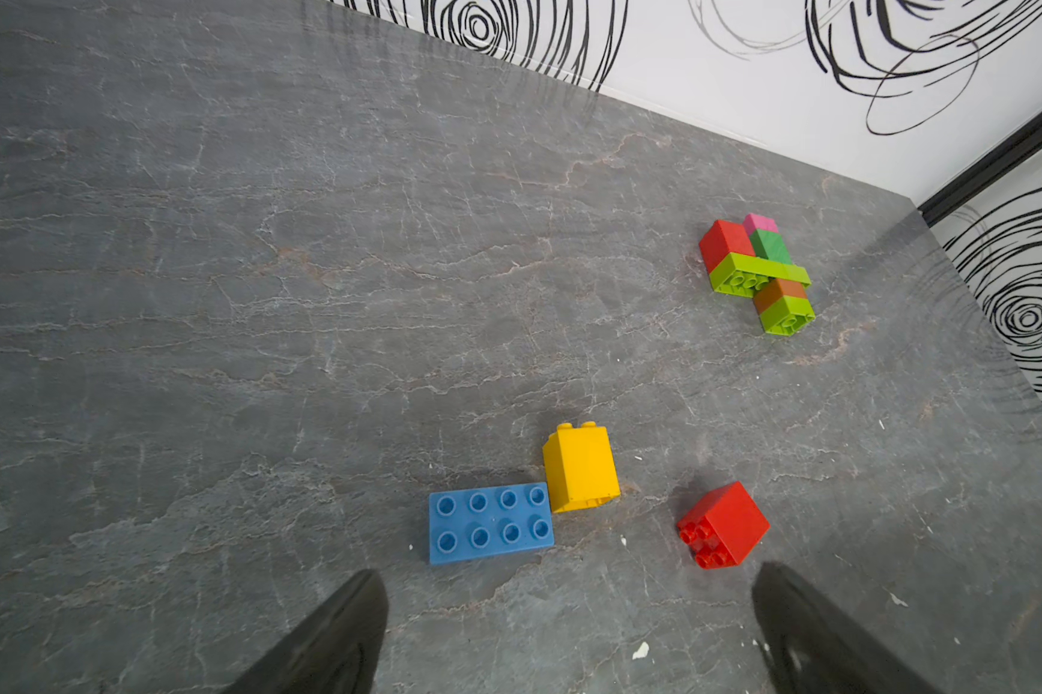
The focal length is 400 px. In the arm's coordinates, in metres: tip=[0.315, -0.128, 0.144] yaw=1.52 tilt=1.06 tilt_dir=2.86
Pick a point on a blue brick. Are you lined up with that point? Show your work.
Blue brick: at (483, 521)
Spot straight below the gripper: (462, 609)
Gap right in the picture ≈ 0.002 m
Gap up in the picture ≈ 0.036 m
Picture right, in the arm's axes = (cos(yaw), sin(yaw)) = (cos(1.52), sin(1.52)) = (0.051, 0.999)
Picture up, in the arm's axes = (-sin(yaw), cos(yaw)) = (-0.999, 0.051)
Move = gap right * picture right + gap up * picture up = 0.002 * (0.051, 0.999) + 0.036 * (-0.999, 0.051) = (-0.036, 0.004) m
Target = tip + move = (0.315, -0.128) + (-0.036, 0.004) = (0.279, -0.124) m
Distance to move = sqrt((-0.036)^2 + 0.004^2) = 0.036 m
Lined up (within 0.02 m)? 0.036 >= 0.02, so no
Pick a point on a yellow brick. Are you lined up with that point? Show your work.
Yellow brick: at (576, 451)
Spot straight below the gripper: (462, 609)
Gap right in the picture ≈ 0.048 m
Gap up in the picture ≈ 0.073 m
Picture right, in the arm's axes = (cos(yaw), sin(yaw)) = (cos(1.52), sin(1.52)) = (0.051, 0.999)
Picture up, in the arm's axes = (-sin(yaw), cos(yaw)) = (-0.999, 0.051)
Move = gap right * picture right + gap up * picture up = 0.048 * (0.051, 0.999) + 0.073 * (-0.999, 0.051) = (-0.070, 0.052) m
Target = tip + move = (0.315, -0.128) + (-0.070, 0.052) = (0.245, -0.076) m
Distance to move = sqrt((-0.070)^2 + 0.052^2) = 0.087 m
Lined up (within 0.02 m)? 0.087 >= 0.02, so no
